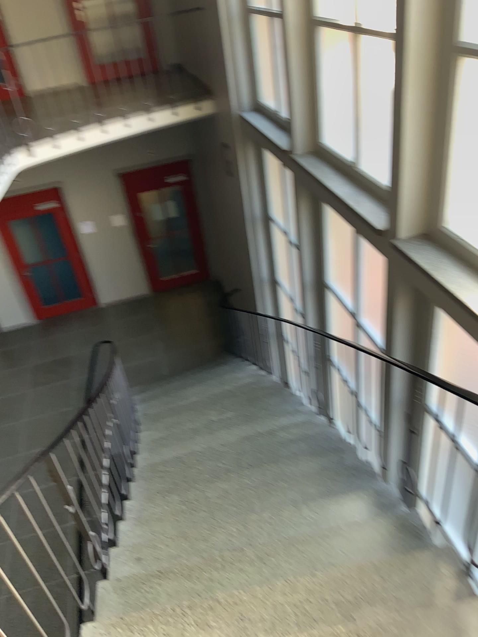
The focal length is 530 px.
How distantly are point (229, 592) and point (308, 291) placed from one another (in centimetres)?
312

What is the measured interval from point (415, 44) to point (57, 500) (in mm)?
2504

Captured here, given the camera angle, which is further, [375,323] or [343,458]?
[375,323]

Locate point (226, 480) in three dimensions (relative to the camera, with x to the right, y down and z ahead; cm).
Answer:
(-9, 112, 362)

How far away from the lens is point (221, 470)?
3822 millimetres

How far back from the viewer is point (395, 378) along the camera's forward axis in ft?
10.9

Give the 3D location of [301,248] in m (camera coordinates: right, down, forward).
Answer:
(0.56, -0.63, 4.89)

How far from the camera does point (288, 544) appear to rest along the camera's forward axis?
262cm

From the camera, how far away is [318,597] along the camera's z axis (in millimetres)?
2184

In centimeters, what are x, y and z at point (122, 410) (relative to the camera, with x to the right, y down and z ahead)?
(-90, 71, 403)

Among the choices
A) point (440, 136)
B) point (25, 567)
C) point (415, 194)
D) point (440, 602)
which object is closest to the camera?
point (25, 567)

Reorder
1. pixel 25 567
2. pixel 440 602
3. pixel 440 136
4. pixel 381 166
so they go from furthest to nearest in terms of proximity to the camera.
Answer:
pixel 381 166 > pixel 440 136 > pixel 440 602 > pixel 25 567

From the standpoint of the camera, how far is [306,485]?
330 centimetres

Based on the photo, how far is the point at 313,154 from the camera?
4023mm

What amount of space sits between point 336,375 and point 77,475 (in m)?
2.23

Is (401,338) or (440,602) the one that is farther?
(401,338)

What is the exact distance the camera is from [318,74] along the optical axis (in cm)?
380

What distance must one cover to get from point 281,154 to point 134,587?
3403mm

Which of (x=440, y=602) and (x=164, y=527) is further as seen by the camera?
(x=164, y=527)

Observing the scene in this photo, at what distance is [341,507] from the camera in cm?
290

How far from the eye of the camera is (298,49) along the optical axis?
374cm

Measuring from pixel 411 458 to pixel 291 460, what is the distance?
112 cm

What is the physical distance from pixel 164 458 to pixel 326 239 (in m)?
2.27
